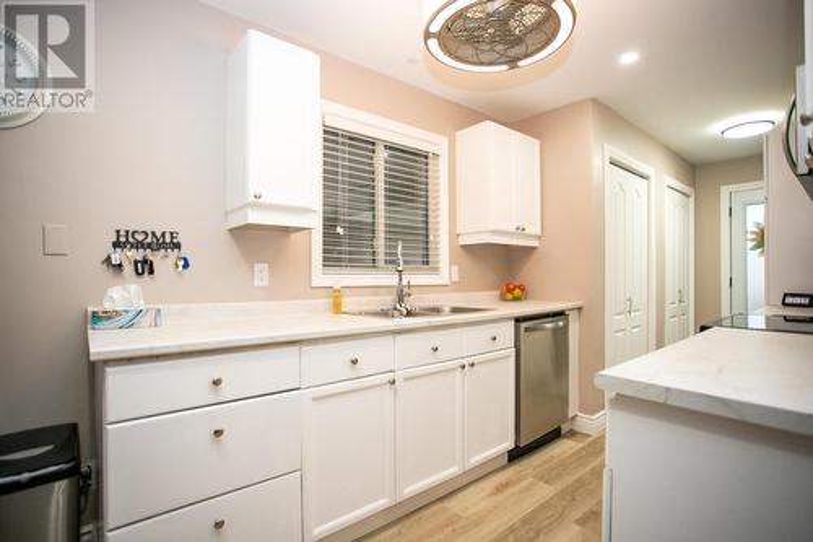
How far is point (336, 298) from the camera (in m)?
2.248
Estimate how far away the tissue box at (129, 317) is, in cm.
149.5
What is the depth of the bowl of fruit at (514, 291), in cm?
322.9
